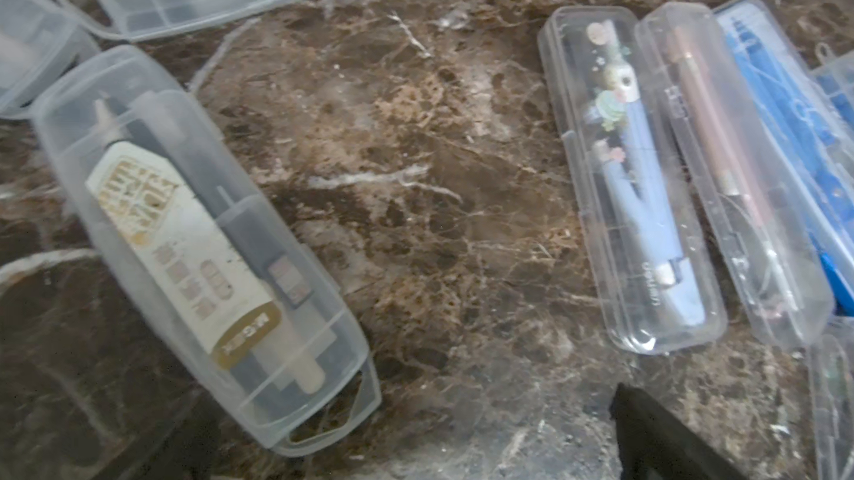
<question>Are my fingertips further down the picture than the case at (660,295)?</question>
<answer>yes</answer>
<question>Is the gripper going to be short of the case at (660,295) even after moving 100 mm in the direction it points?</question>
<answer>no</answer>
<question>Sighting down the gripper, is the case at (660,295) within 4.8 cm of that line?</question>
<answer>no</answer>
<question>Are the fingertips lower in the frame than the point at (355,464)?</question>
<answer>no</answer>
